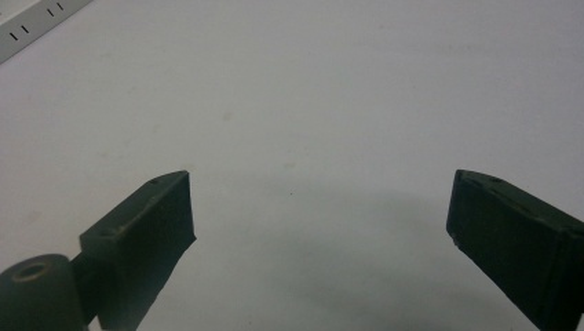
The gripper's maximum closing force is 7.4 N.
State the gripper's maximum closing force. 7.4 N
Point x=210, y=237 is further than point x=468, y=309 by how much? approximately 0.033 metres
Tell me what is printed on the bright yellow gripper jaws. The gripper jaws are dark, nearly black, rather than bright yellow, and no printing is visible on them.
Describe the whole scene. Two dark gripper jaws reach in from the lower left and right over a plain, pale surface with a few faint marks. A soft shadow falls between them. In the top left corner, part of a white object with pairs of dark slots, likely a power strip, is visible.
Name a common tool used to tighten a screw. A screwdriver
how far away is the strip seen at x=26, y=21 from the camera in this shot approximately 0.295 metres
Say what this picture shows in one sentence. An open, dark two-jawed gripper is held over a mostly empty pale surface, with part of a white slotted strip in the top left corner.
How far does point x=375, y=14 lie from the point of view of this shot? approximately 0.242 metres
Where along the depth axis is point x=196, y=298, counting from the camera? approximately 0.127 metres
